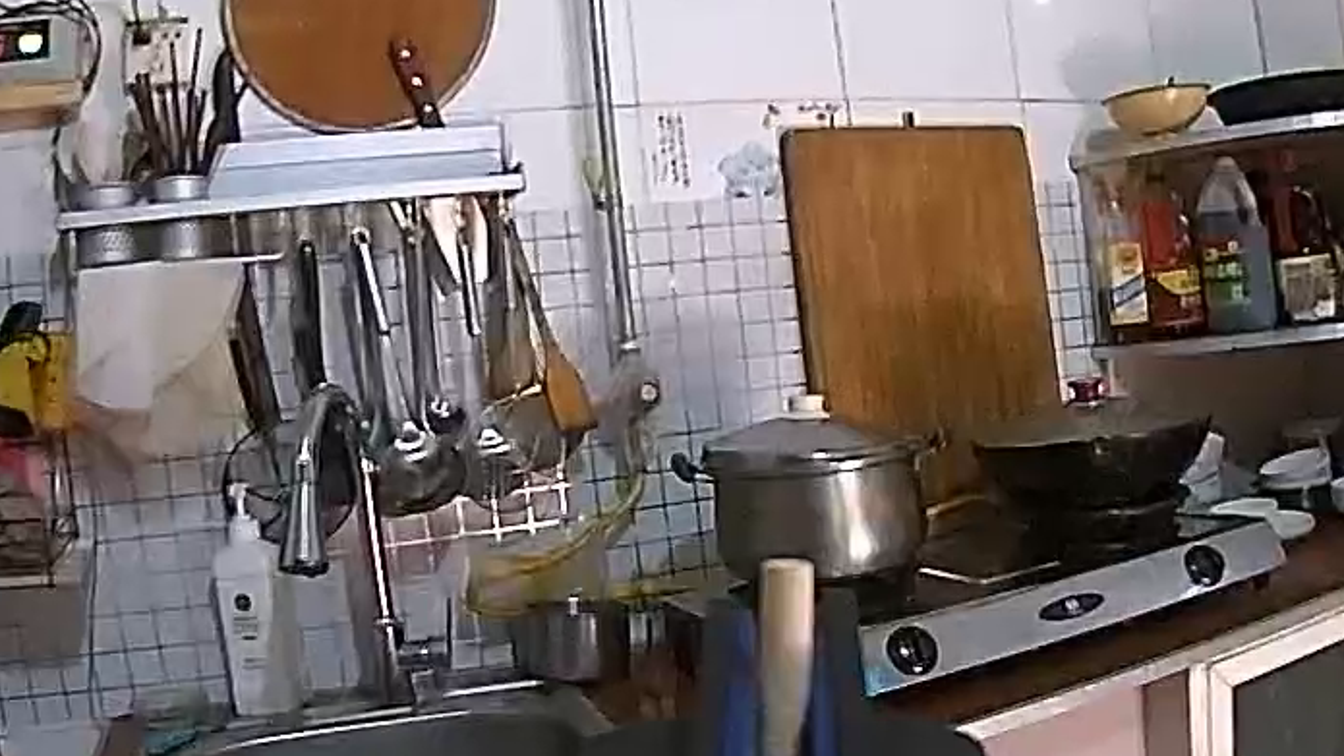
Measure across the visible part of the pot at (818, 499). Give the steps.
Actual size ≈ 23.6 cm
Edge pixels: (708, 487), (919, 487)
Apparent size = 919 - 708 = 211 px
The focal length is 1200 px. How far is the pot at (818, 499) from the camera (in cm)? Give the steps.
Depth = focal length × actual size / apparent size = 1200 × 23.6 / 211 = 134.2 cm
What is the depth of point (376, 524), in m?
1.365
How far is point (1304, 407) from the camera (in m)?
2.054
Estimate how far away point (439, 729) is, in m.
1.247
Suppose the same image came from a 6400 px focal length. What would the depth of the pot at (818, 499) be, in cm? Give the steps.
Depth = focal length × actual size / apparent size = 6400 × 23.6 / 211 = 715.8 cm
